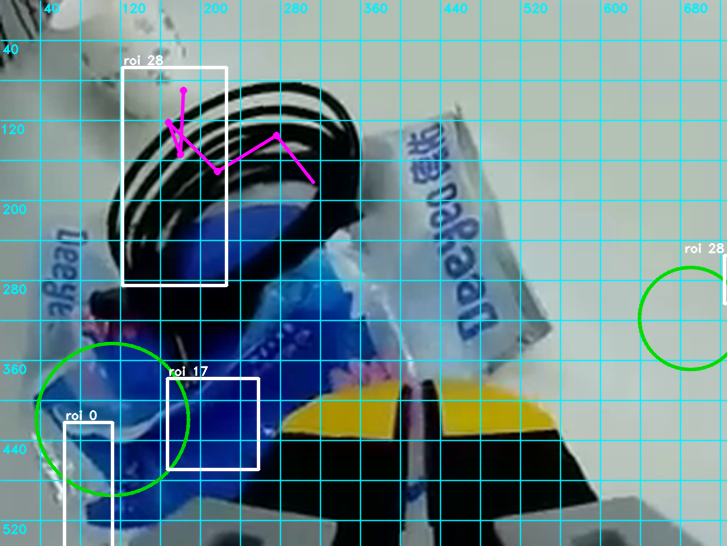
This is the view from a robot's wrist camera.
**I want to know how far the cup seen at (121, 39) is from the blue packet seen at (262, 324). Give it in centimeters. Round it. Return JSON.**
{"value_cm": 19}

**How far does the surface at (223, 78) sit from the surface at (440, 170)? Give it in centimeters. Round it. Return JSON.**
{"value_cm": 17}

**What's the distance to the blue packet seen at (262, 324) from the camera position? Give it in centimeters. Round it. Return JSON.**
{"value_cm": 14}

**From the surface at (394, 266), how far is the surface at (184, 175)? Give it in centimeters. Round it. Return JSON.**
{"value_cm": 11}

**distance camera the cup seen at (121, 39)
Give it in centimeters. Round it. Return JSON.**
{"value_cm": 23}

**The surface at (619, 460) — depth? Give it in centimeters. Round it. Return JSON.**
{"value_cm": 14}

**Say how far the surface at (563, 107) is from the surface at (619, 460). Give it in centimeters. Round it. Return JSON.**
{"value_cm": 15}

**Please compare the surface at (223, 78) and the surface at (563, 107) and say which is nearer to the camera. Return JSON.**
{"value": "surface at (563, 107)"}

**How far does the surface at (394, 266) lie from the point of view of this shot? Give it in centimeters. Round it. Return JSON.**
{"value_cm": 17}

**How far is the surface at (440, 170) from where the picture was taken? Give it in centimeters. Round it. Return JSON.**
{"value_cm": 18}

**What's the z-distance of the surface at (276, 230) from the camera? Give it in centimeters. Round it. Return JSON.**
{"value_cm": 19}

